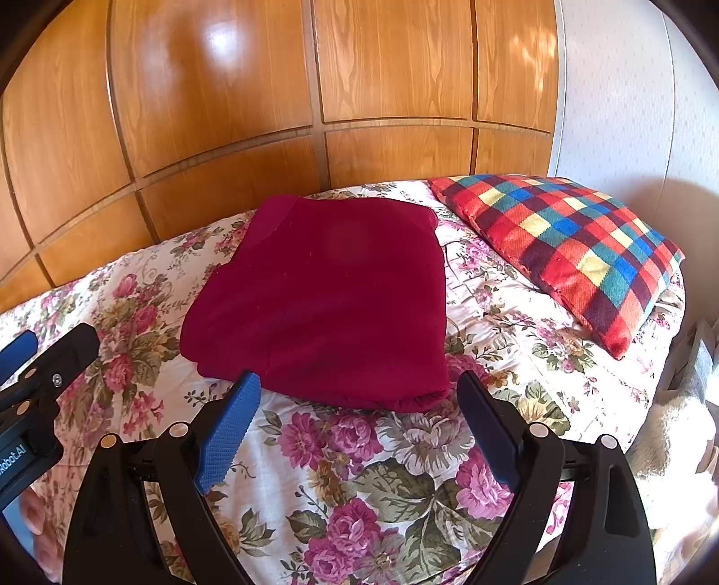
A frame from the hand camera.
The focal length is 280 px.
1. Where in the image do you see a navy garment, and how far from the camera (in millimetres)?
I can't see the navy garment here.
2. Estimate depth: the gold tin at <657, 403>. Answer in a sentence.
I can't spot any gold tin.
3. Looking at this photo, what's the depth of the checked pillow at <570, 252>? Tell me briefly.
Roughly 253 mm.
